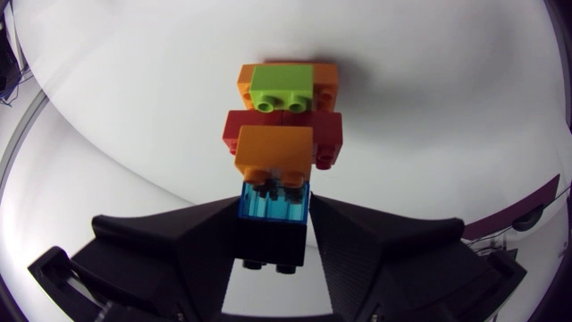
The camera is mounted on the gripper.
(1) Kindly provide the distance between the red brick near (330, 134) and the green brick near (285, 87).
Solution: Roughly 28 mm.
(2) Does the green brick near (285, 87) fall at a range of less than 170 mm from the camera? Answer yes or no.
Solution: Yes.
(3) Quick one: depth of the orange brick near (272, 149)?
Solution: Roughly 74 mm.
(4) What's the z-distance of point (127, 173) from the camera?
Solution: Roughly 640 mm.
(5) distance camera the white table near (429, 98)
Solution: Roughly 117 mm.
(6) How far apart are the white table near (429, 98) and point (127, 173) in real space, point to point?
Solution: Roughly 888 mm.
